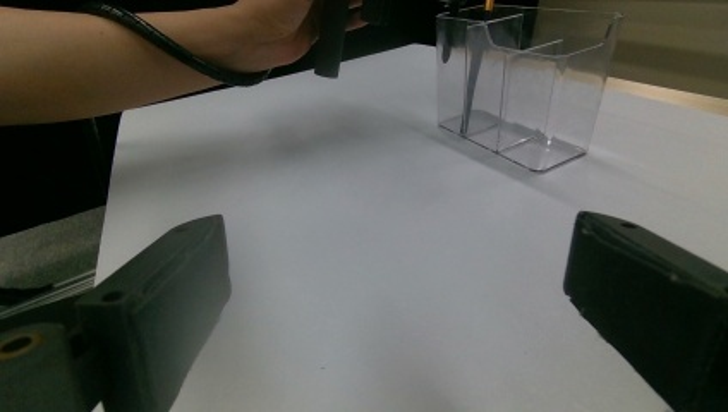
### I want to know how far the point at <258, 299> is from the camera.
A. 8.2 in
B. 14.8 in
A.

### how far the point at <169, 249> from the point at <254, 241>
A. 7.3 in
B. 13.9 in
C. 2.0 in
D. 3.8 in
A.

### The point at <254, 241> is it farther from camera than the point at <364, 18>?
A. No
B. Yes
A.

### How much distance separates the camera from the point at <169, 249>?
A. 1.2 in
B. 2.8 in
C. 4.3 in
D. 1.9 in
B.

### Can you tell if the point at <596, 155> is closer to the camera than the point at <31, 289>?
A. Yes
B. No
A.

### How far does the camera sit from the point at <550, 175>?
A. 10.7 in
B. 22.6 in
A.

